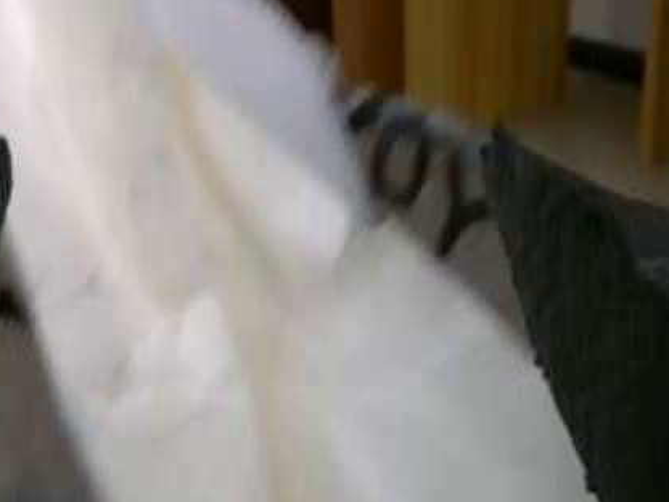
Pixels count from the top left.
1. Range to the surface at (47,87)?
Around 7.9in.
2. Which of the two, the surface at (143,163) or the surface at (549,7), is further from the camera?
The surface at (549,7).
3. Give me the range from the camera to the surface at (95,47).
Around 8.2in.
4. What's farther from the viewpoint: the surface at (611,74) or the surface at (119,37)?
The surface at (611,74).
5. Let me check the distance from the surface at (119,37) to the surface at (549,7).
Around 56.7in.
